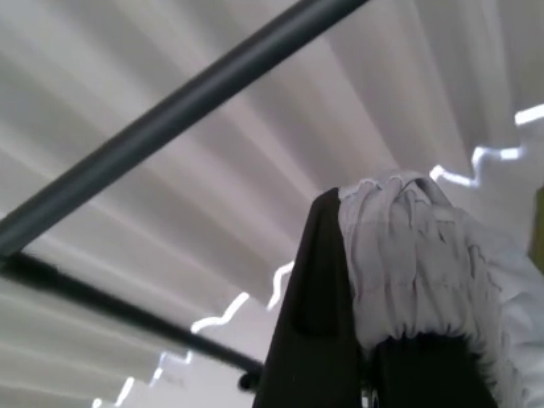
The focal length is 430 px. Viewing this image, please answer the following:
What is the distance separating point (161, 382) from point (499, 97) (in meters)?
1.490

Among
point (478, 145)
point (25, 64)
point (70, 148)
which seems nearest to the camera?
point (25, 64)

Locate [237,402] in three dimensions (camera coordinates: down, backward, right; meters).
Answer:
(0.644, -1.392, -0.112)

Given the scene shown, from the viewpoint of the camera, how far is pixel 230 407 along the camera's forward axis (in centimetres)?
139.9

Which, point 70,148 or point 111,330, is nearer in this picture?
point 70,148

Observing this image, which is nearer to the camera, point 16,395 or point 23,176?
point 23,176

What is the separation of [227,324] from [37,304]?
0.611 m

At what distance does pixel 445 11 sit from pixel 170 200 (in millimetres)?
820

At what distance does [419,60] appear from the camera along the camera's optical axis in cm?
104.9

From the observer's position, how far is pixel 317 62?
0.991 meters

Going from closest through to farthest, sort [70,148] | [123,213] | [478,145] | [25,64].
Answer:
1. [25,64]
2. [70,148]
3. [123,213]
4. [478,145]

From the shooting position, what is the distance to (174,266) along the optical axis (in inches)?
51.48

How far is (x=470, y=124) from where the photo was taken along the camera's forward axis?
4.107ft

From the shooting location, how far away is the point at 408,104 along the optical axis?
1.152 m

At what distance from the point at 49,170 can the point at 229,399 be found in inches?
35.53

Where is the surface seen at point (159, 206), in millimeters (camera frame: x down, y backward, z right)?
(8, -1154, -292)

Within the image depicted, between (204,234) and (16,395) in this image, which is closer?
(204,234)

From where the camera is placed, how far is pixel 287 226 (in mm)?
1357

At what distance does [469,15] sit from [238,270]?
981mm

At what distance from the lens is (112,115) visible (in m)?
0.959

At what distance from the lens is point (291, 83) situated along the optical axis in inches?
39.93

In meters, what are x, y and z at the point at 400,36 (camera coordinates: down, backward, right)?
(-0.395, -0.995, 0.303)

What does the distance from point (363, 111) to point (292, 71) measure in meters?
0.243
